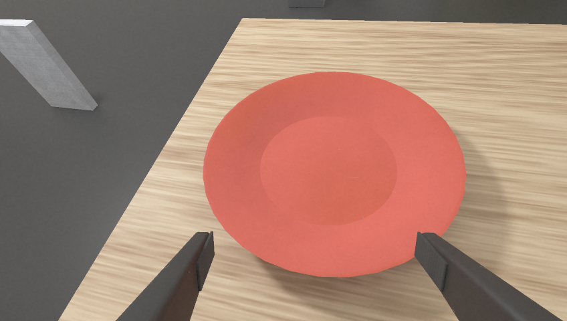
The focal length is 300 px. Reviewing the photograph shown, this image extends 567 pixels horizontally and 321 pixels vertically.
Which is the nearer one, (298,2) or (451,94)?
(451,94)

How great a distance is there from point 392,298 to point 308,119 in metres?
0.173

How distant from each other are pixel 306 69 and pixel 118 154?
107.5 cm

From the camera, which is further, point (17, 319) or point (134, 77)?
point (134, 77)

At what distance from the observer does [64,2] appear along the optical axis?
2.184 m

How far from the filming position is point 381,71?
341 millimetres

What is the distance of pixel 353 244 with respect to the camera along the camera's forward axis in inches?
8.22

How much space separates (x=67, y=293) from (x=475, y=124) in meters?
1.076

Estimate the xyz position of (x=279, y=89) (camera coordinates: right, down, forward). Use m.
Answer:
(-0.004, -0.072, 0.306)

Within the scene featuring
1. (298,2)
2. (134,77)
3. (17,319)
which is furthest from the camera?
(298,2)

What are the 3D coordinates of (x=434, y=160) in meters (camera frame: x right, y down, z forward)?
(0.120, 0.000, 0.241)

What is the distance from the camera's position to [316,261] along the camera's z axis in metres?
0.196

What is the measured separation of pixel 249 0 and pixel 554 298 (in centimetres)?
207.8

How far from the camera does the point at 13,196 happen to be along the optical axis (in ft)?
3.632

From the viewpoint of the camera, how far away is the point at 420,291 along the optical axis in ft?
0.648

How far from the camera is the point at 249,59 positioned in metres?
0.381

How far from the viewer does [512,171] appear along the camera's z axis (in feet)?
0.806
